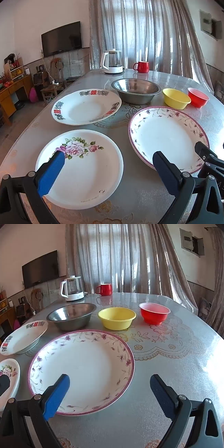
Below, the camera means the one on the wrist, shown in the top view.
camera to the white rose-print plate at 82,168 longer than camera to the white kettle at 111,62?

No.

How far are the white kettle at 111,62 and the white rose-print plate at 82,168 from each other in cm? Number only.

66.3

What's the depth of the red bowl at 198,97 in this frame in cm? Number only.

31.0

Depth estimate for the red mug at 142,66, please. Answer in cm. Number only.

71.7

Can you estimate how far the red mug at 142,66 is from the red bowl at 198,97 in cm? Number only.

50.4

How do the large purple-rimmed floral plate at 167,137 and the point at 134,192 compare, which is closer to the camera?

point at 134,192

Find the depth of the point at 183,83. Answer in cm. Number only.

59.7

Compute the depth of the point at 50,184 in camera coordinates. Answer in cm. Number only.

6.2

